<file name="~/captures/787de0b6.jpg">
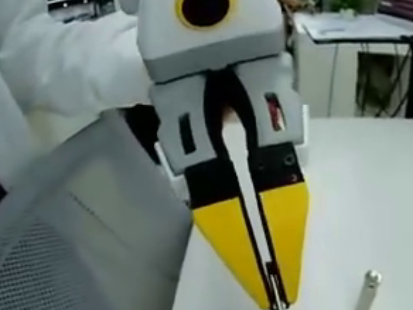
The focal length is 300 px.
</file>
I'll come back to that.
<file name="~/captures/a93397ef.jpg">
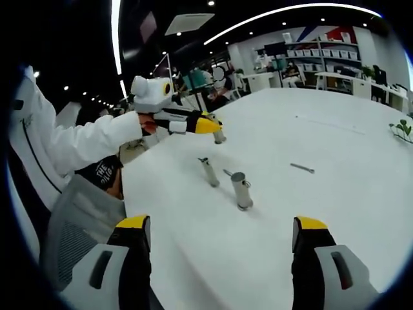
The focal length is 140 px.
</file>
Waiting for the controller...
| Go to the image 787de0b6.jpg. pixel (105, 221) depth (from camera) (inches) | 11.5 |
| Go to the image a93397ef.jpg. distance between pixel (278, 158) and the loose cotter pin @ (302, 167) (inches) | 2.3 |
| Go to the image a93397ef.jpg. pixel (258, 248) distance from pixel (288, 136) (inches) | 11.3 |
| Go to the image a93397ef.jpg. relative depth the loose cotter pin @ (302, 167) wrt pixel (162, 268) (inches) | 3.2 |
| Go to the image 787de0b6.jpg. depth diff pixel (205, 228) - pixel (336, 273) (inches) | -5.5 |
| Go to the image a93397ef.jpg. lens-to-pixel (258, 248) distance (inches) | 5.6 |
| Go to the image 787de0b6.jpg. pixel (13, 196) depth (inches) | 8.6 |
